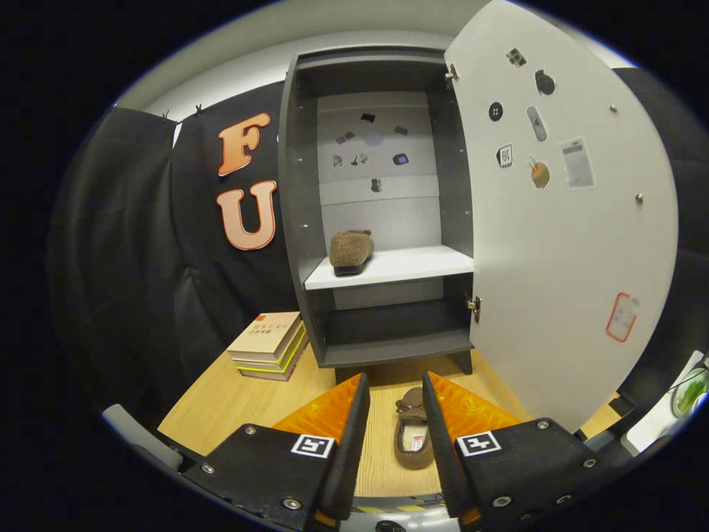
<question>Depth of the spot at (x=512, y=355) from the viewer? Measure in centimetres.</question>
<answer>28 cm</answer>
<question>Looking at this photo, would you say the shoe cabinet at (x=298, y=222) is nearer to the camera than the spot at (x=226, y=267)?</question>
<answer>yep</answer>
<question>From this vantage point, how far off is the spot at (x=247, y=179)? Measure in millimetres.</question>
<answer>828 mm</answer>
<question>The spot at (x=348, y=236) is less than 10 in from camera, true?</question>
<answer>nope</answer>
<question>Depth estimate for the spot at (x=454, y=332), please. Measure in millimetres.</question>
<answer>492 mm</answer>
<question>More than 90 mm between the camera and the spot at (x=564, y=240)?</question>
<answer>yep</answer>
